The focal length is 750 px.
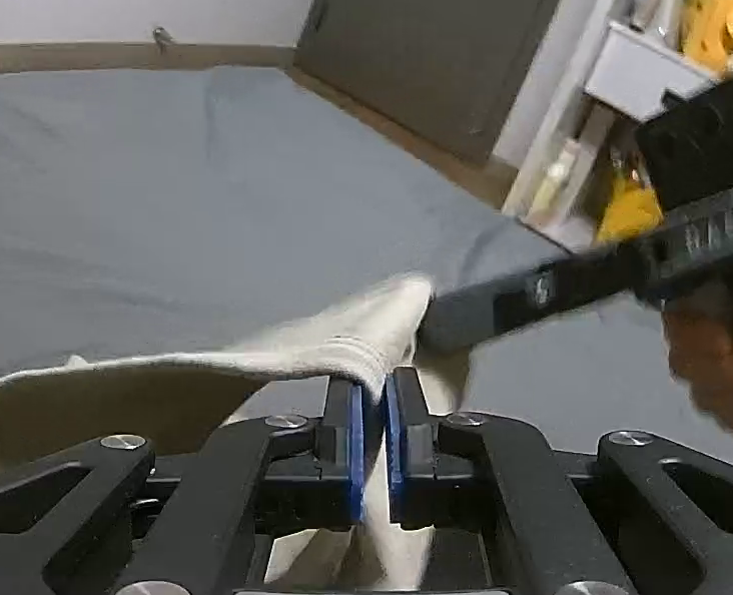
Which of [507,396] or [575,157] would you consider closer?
[507,396]

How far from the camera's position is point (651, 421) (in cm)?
58.1

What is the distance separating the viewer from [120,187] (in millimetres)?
556

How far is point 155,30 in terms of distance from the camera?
217.4 centimetres

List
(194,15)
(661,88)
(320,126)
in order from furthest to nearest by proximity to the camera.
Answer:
1. (194,15)
2. (661,88)
3. (320,126)

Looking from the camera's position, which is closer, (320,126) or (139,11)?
(320,126)

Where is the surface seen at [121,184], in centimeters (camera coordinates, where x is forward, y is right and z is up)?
(56.0, -19.1, 8.5)

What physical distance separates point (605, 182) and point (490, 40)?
2.302 ft

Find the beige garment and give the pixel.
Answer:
[272, 363]

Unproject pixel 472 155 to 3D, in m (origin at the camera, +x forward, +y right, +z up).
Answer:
(2.616, 0.376, 0.498)

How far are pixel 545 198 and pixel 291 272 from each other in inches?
66.96

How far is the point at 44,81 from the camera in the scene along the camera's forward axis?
655mm

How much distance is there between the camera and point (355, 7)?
8.788 feet

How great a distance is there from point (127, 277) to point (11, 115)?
231 mm

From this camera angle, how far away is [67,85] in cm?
67.5

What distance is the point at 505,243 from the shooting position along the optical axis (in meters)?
0.786

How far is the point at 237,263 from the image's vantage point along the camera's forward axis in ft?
1.764

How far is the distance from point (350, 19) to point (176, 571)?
284.5cm
